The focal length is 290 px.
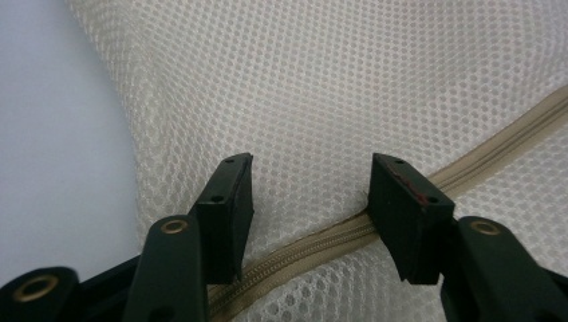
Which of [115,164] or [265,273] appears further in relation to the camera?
[115,164]

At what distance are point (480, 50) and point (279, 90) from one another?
4.23 inches

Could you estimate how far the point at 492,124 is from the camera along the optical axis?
12.6cm

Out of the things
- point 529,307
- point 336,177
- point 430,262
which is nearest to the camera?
point 529,307

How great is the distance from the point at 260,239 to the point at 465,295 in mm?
59

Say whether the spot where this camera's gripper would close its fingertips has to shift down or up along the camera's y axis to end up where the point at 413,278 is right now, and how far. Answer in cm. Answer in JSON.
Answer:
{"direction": "down", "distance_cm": 2.3}

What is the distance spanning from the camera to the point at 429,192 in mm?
76

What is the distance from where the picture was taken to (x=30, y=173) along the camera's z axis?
0.127 meters

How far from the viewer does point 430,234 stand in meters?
0.072

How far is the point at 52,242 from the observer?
0.117 meters

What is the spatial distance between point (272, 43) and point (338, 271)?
4.80 inches

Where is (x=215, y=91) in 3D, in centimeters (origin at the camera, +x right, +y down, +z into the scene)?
(-3.3, -3.3, 14.0)

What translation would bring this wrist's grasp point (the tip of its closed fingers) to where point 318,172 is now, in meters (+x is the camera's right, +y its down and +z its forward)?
(0.005, -0.003, 0.008)

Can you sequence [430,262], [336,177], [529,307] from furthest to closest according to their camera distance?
[336,177]
[430,262]
[529,307]

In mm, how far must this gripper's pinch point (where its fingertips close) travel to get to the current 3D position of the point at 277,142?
26

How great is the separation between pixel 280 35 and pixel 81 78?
0.356 ft

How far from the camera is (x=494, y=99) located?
0.142 meters

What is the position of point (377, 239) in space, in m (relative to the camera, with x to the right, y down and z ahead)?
(0.034, 0.028, 0.105)

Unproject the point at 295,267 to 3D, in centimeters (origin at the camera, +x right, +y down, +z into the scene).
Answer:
(0.4, 3.4, 9.4)

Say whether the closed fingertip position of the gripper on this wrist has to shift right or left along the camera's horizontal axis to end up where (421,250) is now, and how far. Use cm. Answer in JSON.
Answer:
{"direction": "right", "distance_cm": 2.5}

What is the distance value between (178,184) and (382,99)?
0.358 ft

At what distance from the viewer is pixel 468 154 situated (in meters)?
0.120

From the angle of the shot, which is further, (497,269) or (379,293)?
(379,293)

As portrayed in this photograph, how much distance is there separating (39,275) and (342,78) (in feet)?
0.481

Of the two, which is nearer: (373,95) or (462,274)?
(462,274)

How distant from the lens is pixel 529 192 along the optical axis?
0.112 metres

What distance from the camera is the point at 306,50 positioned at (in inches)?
6.38
